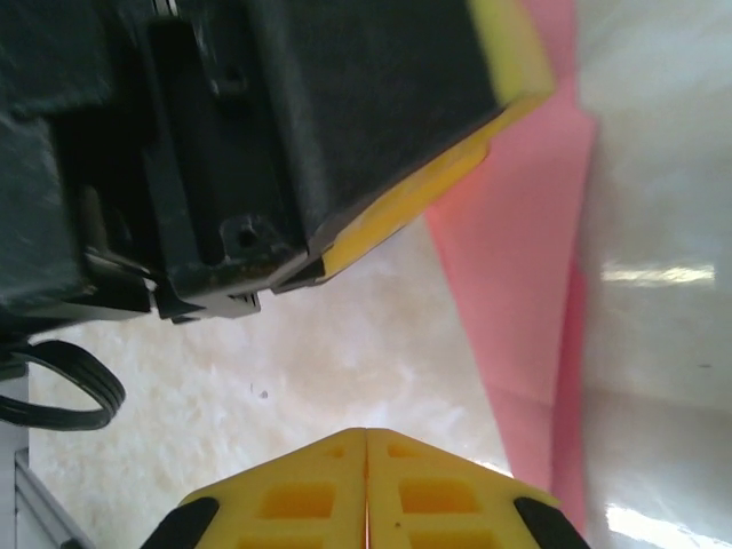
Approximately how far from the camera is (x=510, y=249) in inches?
5.20

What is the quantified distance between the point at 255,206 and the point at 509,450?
10.9cm

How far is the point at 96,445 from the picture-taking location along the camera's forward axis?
1.161 ft

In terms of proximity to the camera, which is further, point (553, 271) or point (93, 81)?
point (553, 271)

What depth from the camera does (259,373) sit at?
0.213 meters

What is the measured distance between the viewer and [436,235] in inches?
5.85

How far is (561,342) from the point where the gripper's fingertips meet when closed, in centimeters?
6.3

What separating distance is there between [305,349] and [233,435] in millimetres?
74

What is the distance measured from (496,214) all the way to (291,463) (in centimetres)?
9.4

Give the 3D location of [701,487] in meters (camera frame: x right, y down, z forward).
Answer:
(0.078, 0.048, 0.103)

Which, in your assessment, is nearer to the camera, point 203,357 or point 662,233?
point 662,233

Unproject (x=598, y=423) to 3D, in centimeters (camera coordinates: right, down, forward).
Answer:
(6.1, 3.8, 11.7)

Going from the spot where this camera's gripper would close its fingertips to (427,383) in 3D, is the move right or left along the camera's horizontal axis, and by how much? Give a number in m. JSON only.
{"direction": "right", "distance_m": 0.020}

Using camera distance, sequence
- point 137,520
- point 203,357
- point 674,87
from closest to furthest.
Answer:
point 674,87, point 203,357, point 137,520

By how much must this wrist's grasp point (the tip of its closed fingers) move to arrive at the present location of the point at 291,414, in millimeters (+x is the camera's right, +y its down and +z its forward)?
(-34, 24, 105)

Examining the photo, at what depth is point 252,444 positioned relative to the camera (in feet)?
0.712

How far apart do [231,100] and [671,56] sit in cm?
10.5

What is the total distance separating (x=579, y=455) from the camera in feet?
0.395

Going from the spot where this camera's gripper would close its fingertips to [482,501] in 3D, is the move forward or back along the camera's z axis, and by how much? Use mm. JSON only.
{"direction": "back", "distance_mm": 31}

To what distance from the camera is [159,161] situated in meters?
0.063

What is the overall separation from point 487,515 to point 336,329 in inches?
4.87

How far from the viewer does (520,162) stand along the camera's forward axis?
0.425 ft

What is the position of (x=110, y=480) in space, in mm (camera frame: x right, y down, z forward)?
(-194, 153, 338)

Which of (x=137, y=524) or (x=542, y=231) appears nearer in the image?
(x=542, y=231)

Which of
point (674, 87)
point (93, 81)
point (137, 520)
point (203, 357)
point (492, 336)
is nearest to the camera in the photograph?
point (93, 81)

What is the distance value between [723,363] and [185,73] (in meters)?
0.122

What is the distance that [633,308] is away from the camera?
11.2 centimetres
